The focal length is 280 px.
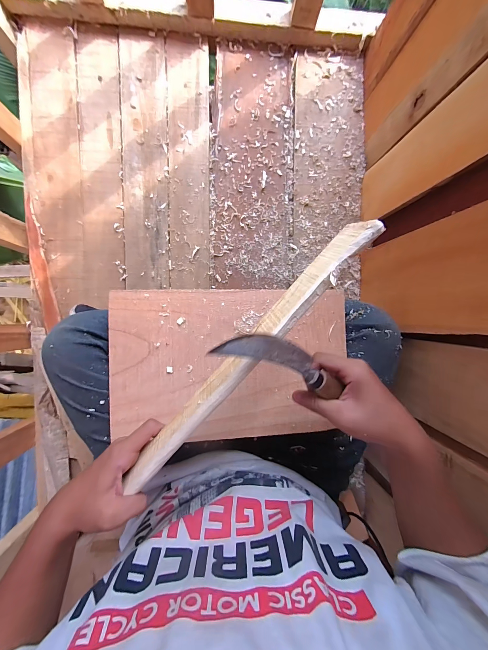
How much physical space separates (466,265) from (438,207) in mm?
119

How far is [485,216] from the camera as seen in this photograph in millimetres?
333

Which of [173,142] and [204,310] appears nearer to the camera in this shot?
[204,310]

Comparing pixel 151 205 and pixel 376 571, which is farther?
pixel 151 205

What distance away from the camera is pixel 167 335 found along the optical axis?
0.370m

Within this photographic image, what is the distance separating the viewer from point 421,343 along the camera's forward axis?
43.2cm

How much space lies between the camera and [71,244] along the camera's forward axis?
0.569 m

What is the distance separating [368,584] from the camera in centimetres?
24.9

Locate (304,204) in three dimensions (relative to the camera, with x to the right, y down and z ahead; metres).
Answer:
(0.132, -0.261, 0.600)

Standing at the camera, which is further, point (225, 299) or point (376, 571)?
point (225, 299)

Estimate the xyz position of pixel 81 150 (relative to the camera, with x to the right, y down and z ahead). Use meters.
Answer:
(-0.332, -0.358, 0.565)

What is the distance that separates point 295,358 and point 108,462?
0.221 meters

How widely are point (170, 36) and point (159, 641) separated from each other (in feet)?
2.951

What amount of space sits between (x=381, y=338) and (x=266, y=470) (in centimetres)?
26.0

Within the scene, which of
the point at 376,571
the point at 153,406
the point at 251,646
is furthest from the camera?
the point at 153,406

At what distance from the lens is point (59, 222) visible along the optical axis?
564mm

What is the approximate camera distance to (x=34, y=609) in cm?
27.2

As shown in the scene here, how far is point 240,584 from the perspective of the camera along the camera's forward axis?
0.252 metres

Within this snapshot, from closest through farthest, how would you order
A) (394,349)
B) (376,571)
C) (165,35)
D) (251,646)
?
(251,646)
(376,571)
(394,349)
(165,35)

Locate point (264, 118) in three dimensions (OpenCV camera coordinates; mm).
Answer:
(45, -443, 592)

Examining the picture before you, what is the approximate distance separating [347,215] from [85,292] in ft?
1.925

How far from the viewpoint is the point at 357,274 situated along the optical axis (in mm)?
610

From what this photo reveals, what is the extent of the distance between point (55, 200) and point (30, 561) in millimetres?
589
